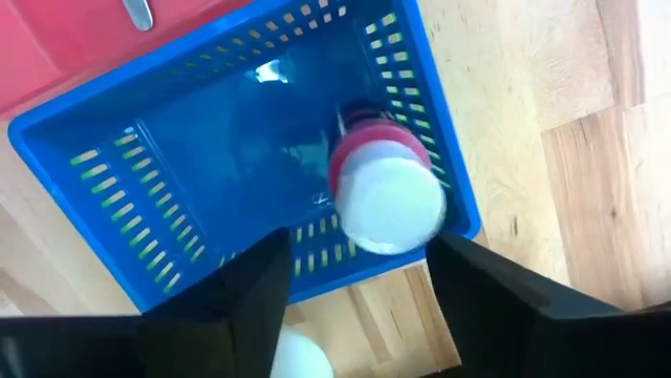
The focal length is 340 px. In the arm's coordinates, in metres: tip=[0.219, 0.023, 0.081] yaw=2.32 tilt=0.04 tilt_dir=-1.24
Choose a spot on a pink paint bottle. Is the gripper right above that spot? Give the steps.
Pink paint bottle: at (383, 189)
Going straight down, the gripper lands at: (359, 165)
Gap right in the image ≈ 0.002 m
Gap up in the image ≈ 0.026 m, ignoring height (the point only appears below the landing spot because of the viewpoint)
Image right, in the arm's axes = (cos(yaw), sin(yaw)) = (cos(2.32), sin(2.32)) = (-0.681, 0.732)
Image up, in the arm's axes = (-sin(yaw), cos(yaw)) = (-0.732, -0.681)
Move = gap right · image right + gap up · image up = 0.002 · (-0.681, 0.732) + 0.026 · (-0.732, -0.681) = (-0.020, -0.016) m
New position = tip + move = (0.219, 0.023) + (-0.020, -0.016) = (0.199, 0.007) m
Distance to move = √((-0.020)² + (-0.016)²) = 0.026 m
Lined up (within 0.02 m)? 0.026 ≥ 0.02, so no
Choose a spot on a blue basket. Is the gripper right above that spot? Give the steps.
Blue basket: at (94, 158)
Going straight down, the gripper lands at: (359, 165)
Gap right in the image ≈ -0.119 m
Gap up in the image ≈ 0.016 m
Image right, in the arm's axes = (cos(yaw), sin(yaw)) = (cos(2.32), sin(2.32)) = (-0.681, 0.732)
Image up, in the arm's axes = (-sin(yaw), cos(yaw)) = (-0.732, -0.681)
Move = gap right · image right + gap up · image up = -0.119 · (-0.681, 0.732) + 0.016 · (-0.732, -0.681) = (0.069, -0.098) m
New position = tip + move = (0.219, 0.023) + (0.069, -0.098) = (0.288, -0.075) m
Distance to move = √(0.069² + (-0.098)²) = 0.120 m
Lined up (within 0.02 m)? 0.120 ≥ 0.02, so no
